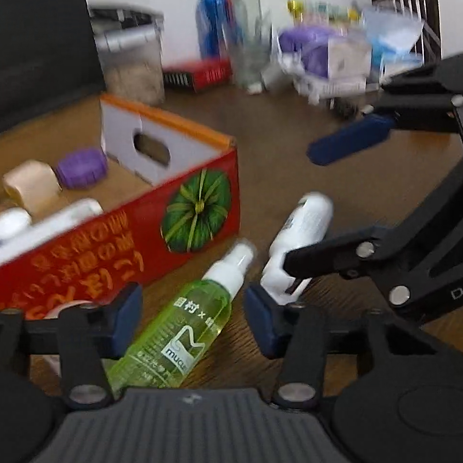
**Taking the top-left corner as the origin, which would have the minimum y pixel coordinate, the bottle located at (x=183, y=330) or the purple cap located at (x=85, y=166)?**
The purple cap

**To move the cardboard box located at (x=117, y=248) closer to the middle of the picture, which way would it have to go, left or right?**
Right

**Want the purple cap located at (x=85, y=166) closer to the image centre? Push it from which side, right or left?**
Left

